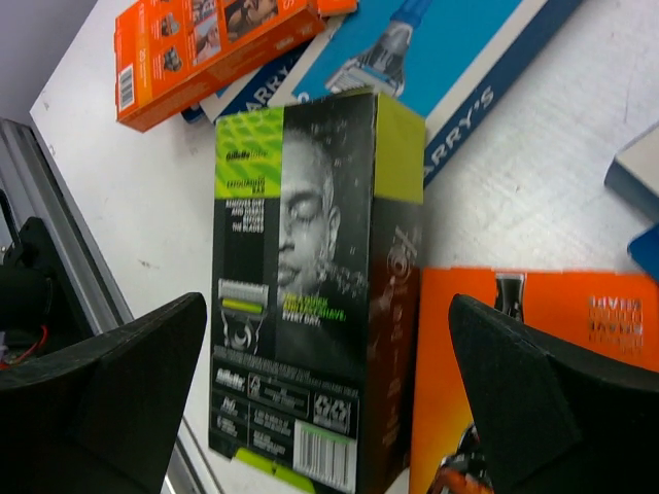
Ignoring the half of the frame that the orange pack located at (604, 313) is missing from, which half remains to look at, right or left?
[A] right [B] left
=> [A]
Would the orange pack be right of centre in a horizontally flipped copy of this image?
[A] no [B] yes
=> [A]
